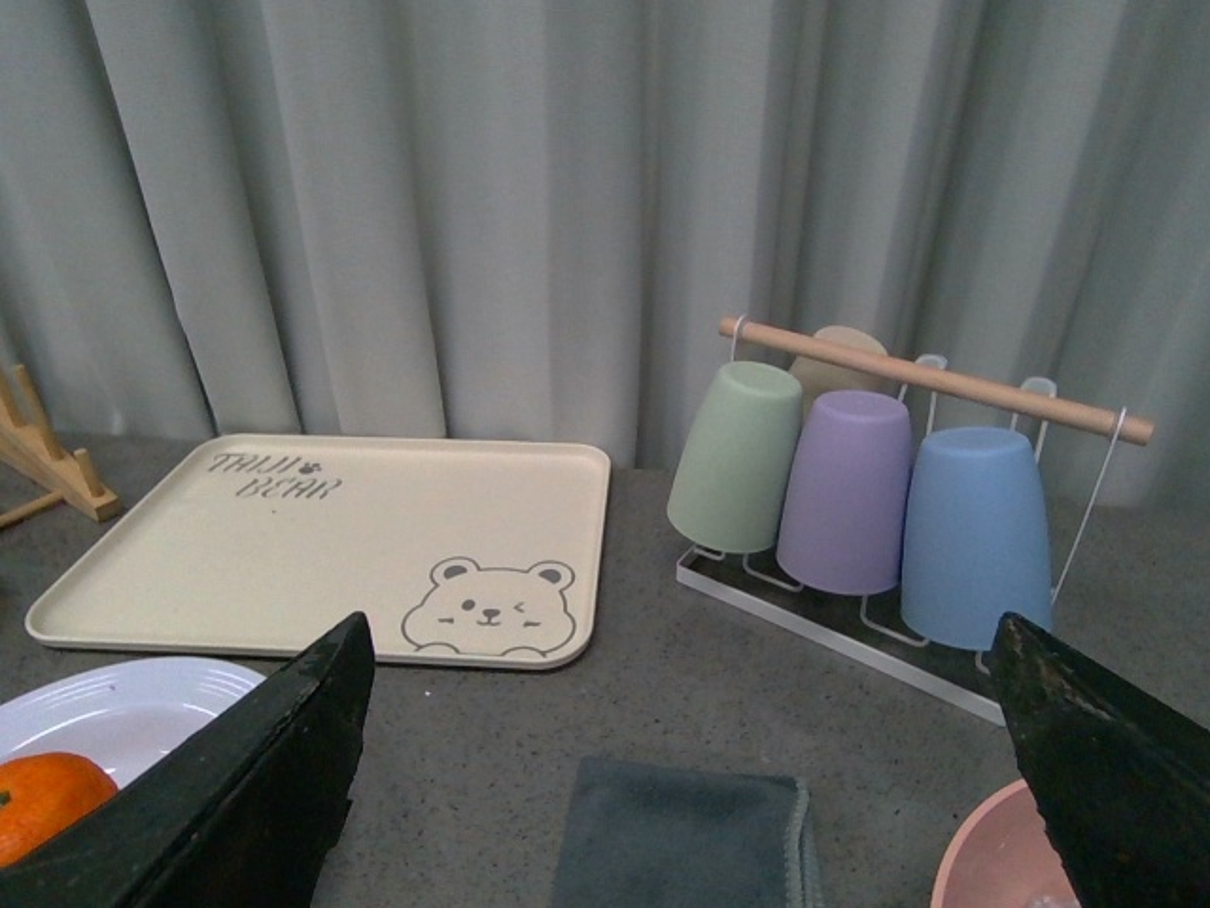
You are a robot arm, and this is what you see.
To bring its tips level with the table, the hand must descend 28.0 centimeters.
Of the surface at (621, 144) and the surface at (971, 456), the surface at (621, 144) is higher.
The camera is 35.0 centimeters above the table.
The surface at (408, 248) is 19.5 centimeters above the table.
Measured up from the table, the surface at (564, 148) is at 27.1 centimeters.
